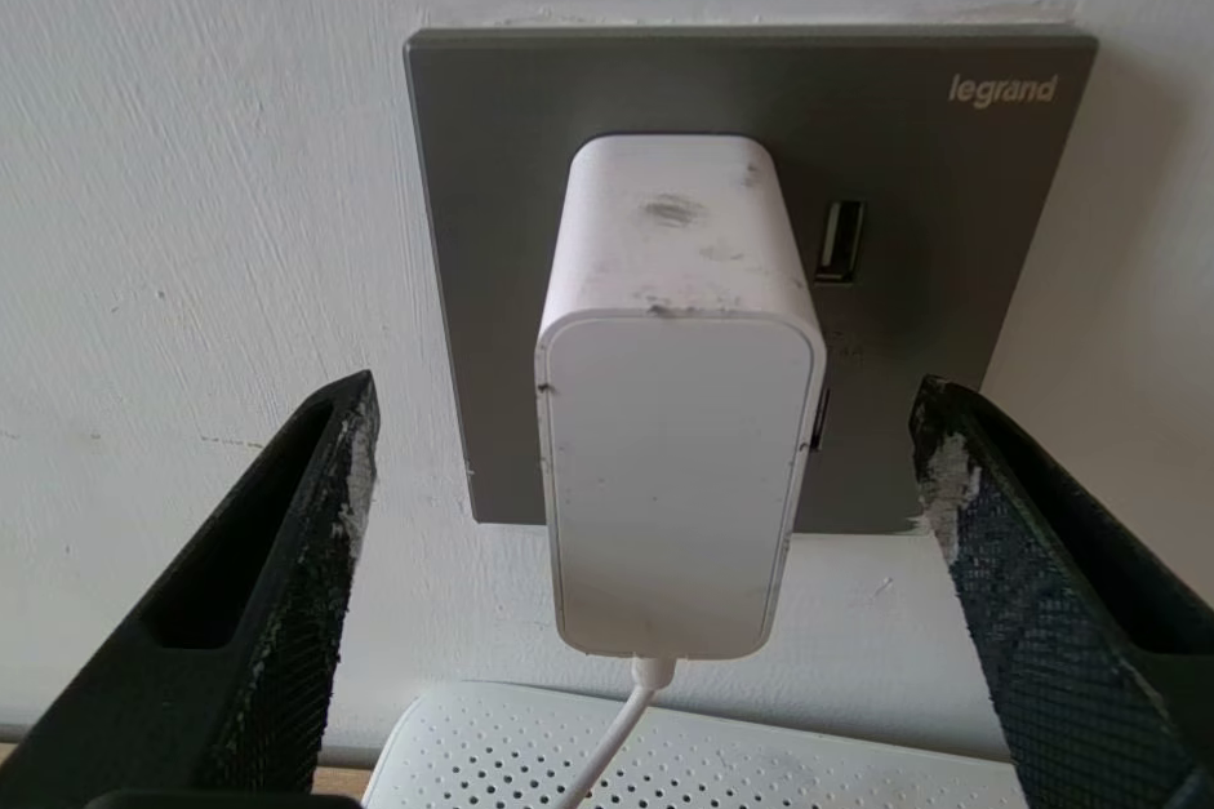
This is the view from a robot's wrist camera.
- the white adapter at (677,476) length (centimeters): 6.8
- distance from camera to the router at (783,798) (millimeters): 204
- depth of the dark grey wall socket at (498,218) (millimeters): 116
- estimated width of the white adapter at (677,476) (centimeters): 2.8
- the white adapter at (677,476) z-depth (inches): 3.6
